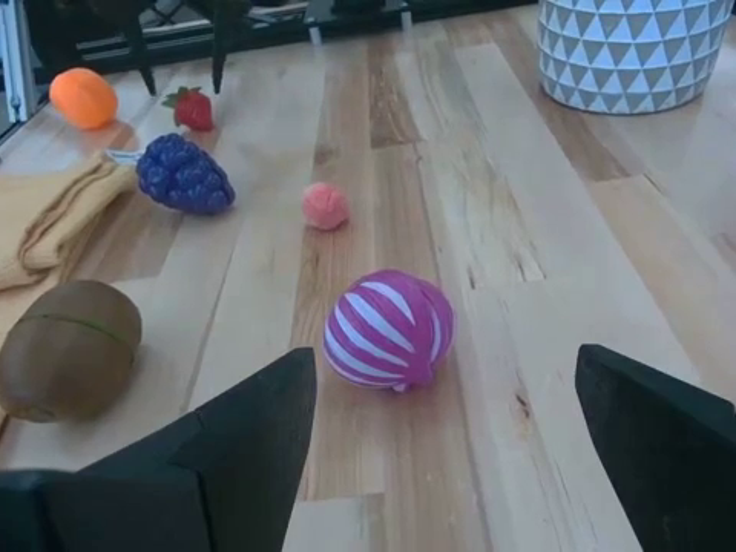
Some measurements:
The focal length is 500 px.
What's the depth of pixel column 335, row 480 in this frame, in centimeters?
19.1
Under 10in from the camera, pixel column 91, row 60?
No
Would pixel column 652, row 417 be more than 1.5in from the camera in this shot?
Yes
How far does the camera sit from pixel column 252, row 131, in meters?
0.438
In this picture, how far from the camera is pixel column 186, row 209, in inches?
13.2
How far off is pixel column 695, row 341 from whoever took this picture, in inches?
8.1
